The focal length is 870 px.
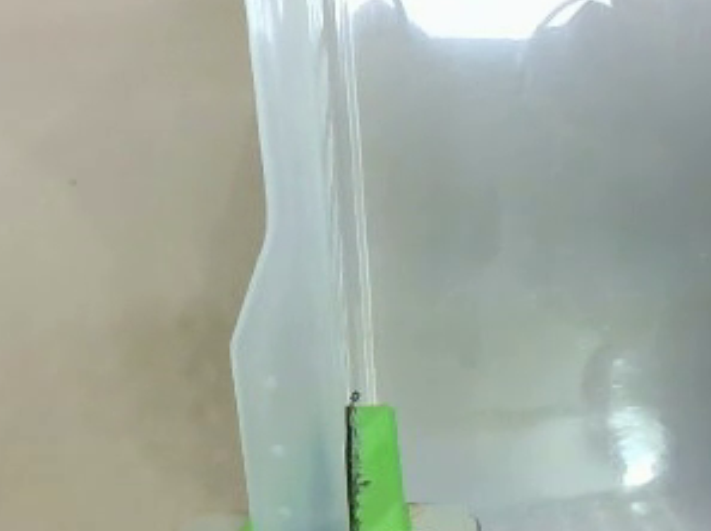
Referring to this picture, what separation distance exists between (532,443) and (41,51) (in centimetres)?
14.4

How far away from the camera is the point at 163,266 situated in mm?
193

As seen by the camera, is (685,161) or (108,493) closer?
(685,161)

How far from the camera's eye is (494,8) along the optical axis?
167 millimetres

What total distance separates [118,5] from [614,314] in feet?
0.420

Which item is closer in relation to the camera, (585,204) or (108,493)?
(585,204)

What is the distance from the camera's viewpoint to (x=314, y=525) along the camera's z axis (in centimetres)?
11.4

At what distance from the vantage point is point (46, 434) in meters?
0.208

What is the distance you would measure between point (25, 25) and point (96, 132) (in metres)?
0.029

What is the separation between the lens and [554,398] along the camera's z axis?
0.197 metres

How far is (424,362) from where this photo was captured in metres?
0.192

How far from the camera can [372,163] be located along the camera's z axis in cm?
17.6

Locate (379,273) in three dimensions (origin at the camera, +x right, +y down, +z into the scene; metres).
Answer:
(0.005, 0.002, 0.184)

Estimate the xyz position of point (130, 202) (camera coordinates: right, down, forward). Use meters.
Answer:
(-0.050, -0.014, 0.188)

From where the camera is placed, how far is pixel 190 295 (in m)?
0.196

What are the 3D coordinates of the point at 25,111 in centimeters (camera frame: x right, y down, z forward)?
(-7.3, -3.4, 18.1)

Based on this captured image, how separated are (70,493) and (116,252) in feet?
0.231

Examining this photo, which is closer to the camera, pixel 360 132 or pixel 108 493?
pixel 360 132

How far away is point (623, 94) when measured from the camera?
0.174 m

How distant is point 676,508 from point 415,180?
0.366 feet

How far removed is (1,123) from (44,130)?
0.011 metres
